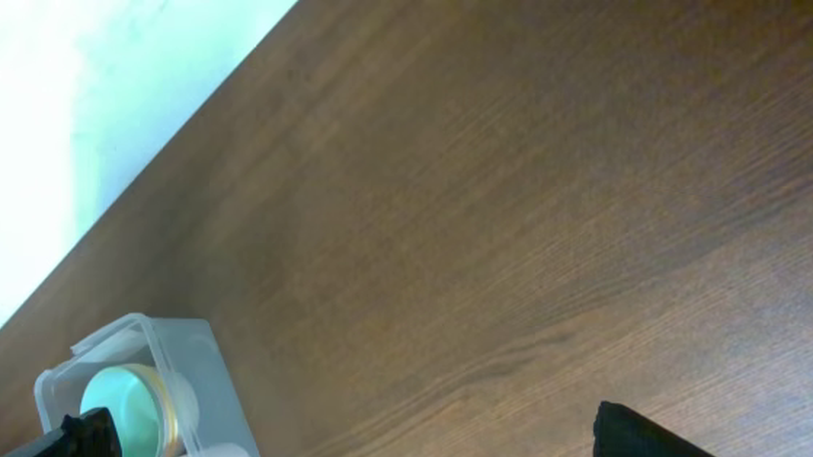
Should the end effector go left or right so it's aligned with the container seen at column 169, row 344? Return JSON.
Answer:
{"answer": "left"}
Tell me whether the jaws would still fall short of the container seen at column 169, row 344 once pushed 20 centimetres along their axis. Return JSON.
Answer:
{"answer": true}
